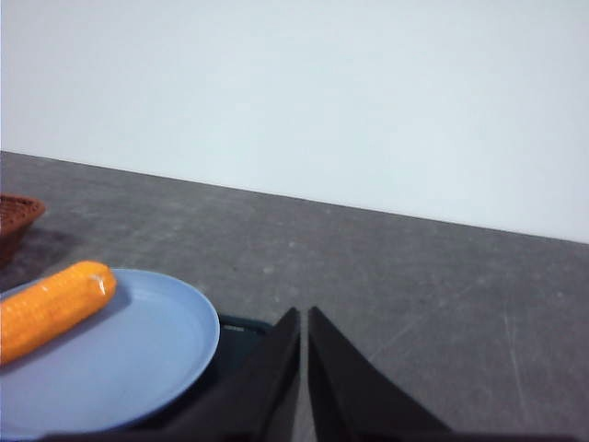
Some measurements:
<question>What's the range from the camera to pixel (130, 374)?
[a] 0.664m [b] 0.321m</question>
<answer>b</answer>
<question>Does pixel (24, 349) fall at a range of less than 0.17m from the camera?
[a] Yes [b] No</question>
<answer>b</answer>
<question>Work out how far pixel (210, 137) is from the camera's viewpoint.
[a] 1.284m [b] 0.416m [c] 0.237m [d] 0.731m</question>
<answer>d</answer>
